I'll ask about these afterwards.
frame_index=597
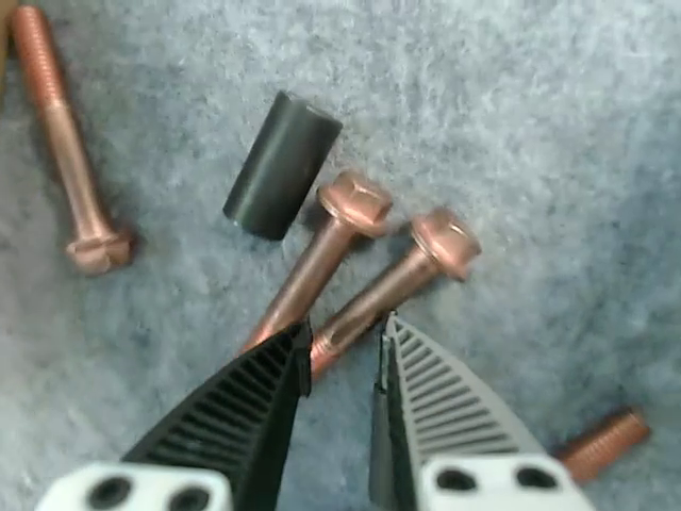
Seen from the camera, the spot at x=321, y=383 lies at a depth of 147 mm.
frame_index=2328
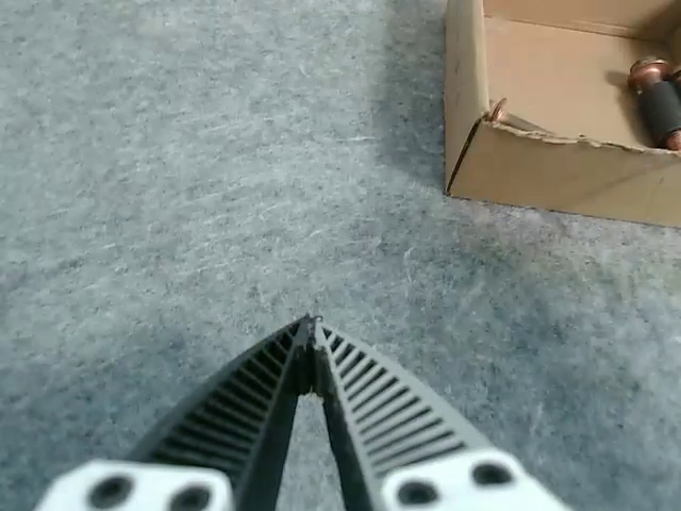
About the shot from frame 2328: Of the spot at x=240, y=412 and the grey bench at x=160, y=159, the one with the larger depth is the grey bench at x=160, y=159.
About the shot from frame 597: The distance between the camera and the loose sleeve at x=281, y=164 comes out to 120 mm.
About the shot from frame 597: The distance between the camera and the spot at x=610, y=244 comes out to 126 mm.
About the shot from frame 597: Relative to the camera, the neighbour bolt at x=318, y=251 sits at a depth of 128 mm.
